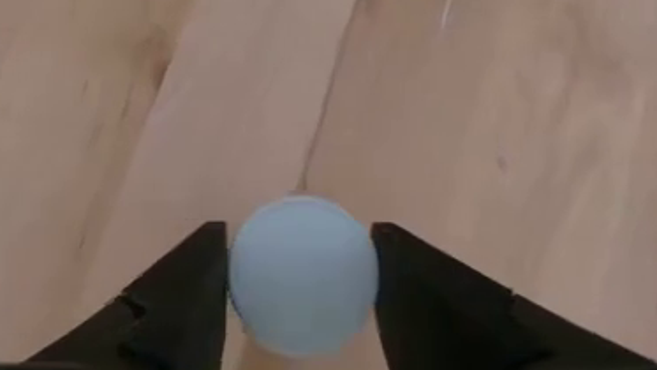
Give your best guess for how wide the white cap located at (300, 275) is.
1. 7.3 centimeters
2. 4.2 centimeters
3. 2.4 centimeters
3

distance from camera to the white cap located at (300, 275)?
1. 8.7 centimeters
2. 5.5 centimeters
1

